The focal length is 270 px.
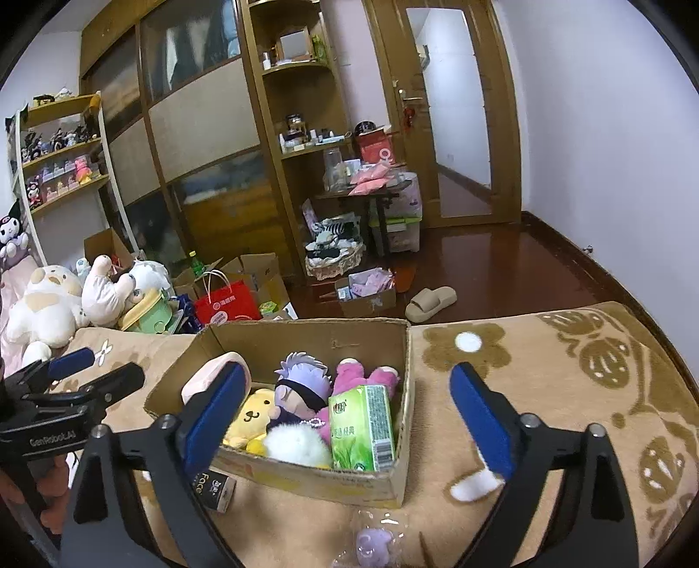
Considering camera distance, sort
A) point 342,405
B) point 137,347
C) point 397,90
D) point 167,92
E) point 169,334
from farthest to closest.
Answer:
point 397,90
point 167,92
point 169,334
point 137,347
point 342,405

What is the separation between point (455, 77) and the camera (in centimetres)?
126.1

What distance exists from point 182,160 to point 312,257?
35.30 inches

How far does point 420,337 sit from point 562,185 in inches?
61.58

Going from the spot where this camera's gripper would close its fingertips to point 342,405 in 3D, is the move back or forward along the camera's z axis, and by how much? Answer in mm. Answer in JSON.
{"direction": "forward", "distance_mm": 59}

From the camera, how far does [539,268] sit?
122.6 centimetres

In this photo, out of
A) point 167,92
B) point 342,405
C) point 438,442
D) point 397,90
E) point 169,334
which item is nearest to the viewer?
point 342,405

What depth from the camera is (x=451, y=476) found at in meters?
0.19

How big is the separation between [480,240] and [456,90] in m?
1.05

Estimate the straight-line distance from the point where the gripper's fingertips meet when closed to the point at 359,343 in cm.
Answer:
13.5

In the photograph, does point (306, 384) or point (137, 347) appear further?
point (137, 347)

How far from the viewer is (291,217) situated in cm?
124.3

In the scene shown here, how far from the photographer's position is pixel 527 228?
1656 millimetres

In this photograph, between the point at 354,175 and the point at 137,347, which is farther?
the point at 354,175

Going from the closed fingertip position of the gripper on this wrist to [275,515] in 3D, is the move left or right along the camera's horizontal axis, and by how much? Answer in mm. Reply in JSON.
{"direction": "left", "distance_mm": 72}

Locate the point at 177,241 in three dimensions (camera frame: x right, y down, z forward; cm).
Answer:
(-111.8, -31.9, 149.2)

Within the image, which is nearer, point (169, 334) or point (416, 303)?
point (169, 334)

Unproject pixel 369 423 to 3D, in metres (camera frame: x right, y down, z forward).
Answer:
(0.015, 0.091, 0.168)

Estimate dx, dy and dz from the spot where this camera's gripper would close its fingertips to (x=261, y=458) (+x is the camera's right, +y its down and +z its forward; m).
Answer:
(-0.057, 0.073, 0.014)

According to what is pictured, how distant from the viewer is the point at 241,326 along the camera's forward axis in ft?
0.94

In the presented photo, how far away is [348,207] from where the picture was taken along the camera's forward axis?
1456 mm

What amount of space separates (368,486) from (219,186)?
1.51m

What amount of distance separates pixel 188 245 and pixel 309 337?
1.49 m

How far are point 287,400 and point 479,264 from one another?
140.3 centimetres

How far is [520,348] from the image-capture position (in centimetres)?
28.9

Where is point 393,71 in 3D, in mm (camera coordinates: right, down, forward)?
(284, -1386, 1273)

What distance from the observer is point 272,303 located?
1.12 m
